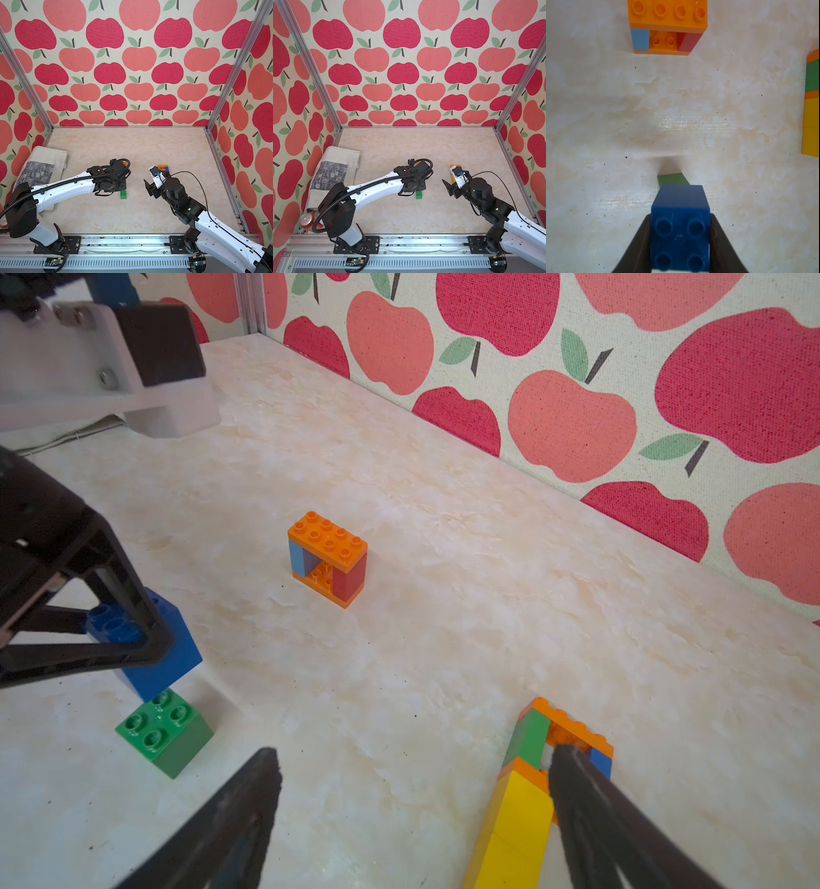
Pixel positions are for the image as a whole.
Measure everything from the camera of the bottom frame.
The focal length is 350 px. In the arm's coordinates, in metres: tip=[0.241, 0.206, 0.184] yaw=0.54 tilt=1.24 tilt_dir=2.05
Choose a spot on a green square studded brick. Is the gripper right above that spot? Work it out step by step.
Green square studded brick: at (164, 733)
Going straight down, the gripper lands at: (363, 860)
Gap right in the picture: about -0.125 m
Gap up in the picture: about 0.046 m
Picture right, in the arm's axes = (cos(yaw), sin(yaw)) = (cos(0.54), sin(0.54)) = (0.858, 0.514)
Picture up, in the arm's axes = (-sin(yaw), cos(yaw)) = (-0.514, 0.858)
Move = gap right * picture right + gap up * picture up = -0.125 * (0.858, 0.514) + 0.046 * (-0.514, 0.858) = (-0.131, -0.025) m
Goal = tip + move = (0.241, 0.206) + (-0.131, -0.025) = (0.110, 0.181) m
Distance to move = sqrt((-0.131)^2 + (-0.025)^2) = 0.133 m
Lined up (within 0.02 m)? 0.133 >= 0.02, so no
